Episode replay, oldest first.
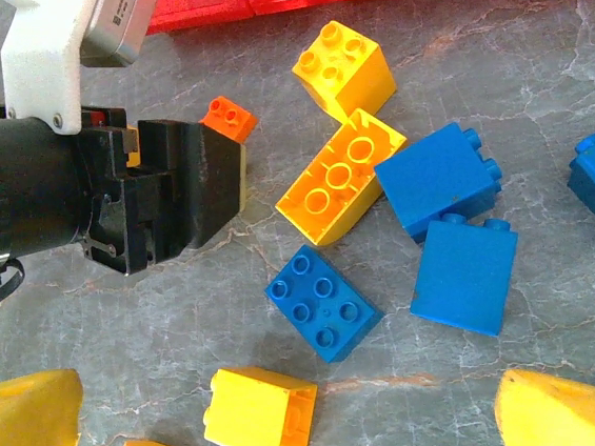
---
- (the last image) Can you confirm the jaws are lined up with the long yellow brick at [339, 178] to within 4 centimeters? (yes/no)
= yes
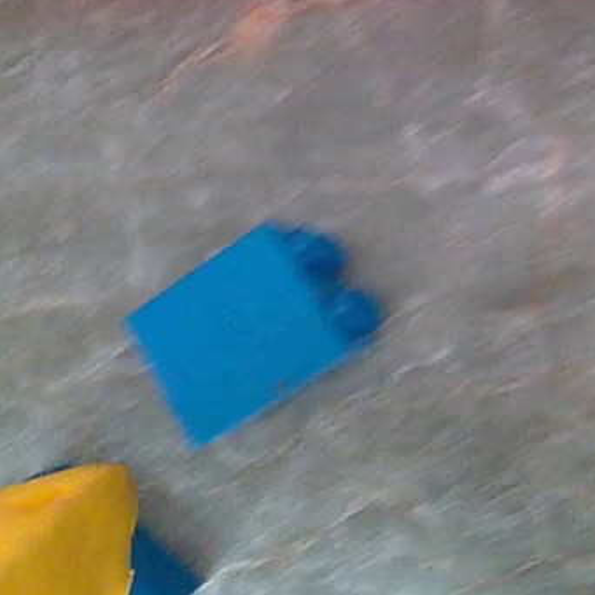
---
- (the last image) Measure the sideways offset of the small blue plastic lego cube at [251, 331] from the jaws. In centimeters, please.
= left: 3.0
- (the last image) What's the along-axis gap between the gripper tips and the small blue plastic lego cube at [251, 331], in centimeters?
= 4.8
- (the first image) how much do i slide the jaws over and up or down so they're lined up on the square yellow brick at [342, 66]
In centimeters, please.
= right: 2.5, up: 6.0
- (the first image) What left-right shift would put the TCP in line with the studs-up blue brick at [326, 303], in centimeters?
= right: 1.7
